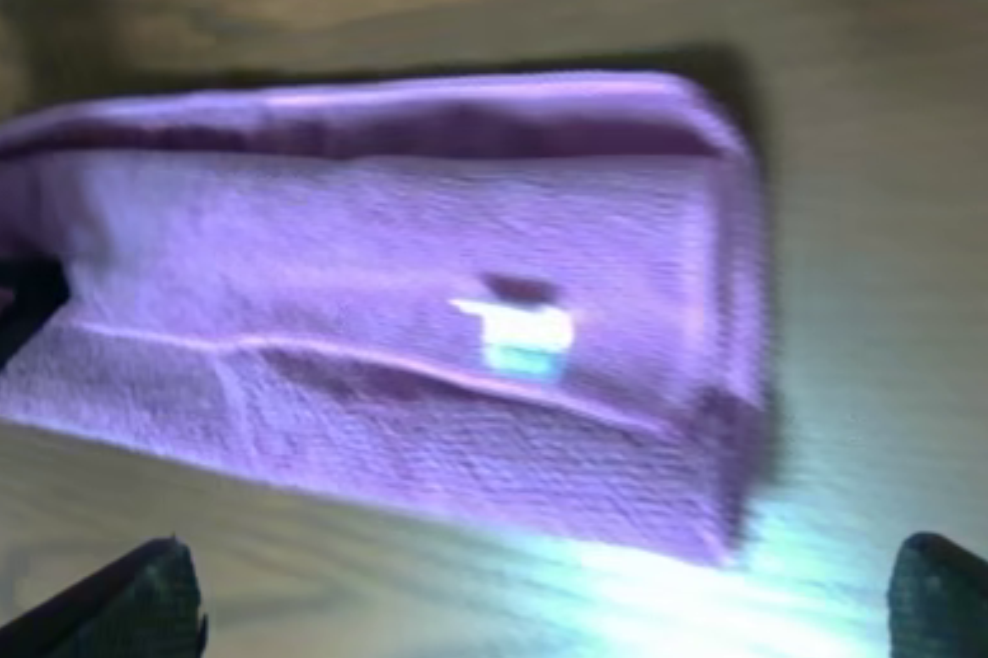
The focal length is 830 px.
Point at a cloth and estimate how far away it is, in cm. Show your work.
Pixel: (415, 313)
Edge pixels: (341, 87), (341, 496)
Size in the image = 496 - 87 = 409 px
Physical size ≈ 12.2 cm
Depth = focal length · physical size / size in the image = 830 · 12.2 / 409 = 24.8 cm
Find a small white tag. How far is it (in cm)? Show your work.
Pixel: (527, 331)
Edge pixels: (509, 374), (514, 305)
Size in the image = √((514 - 509)² + (374 - 305)²) = 69 px
Physical size ≈ 1.9 cm
Depth = focal length · physical size / size in the image = 830 · 1.9 / 69 = 22.9 cm
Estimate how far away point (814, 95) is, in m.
0.180
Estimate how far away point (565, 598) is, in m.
0.234
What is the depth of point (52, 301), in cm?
28.7
